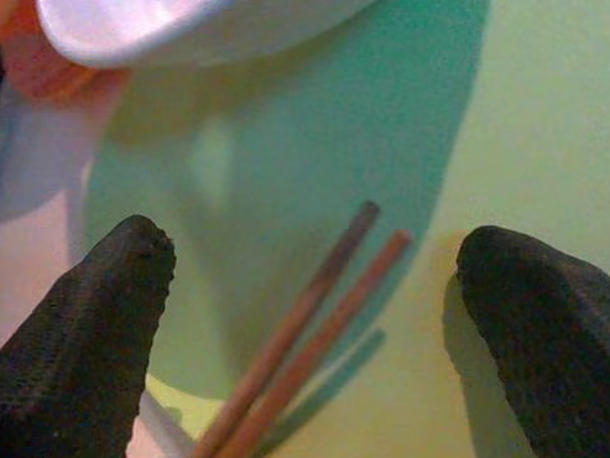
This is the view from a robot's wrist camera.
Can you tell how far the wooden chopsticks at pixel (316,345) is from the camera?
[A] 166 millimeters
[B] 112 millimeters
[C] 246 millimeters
B
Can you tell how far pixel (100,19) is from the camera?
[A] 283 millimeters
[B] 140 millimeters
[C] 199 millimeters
B
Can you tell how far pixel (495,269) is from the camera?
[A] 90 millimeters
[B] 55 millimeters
A
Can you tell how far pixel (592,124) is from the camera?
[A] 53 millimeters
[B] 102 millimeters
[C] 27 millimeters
B
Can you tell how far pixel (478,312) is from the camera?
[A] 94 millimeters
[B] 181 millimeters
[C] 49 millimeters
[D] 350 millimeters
A
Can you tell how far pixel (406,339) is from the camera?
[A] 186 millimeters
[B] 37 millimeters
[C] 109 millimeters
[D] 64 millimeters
C
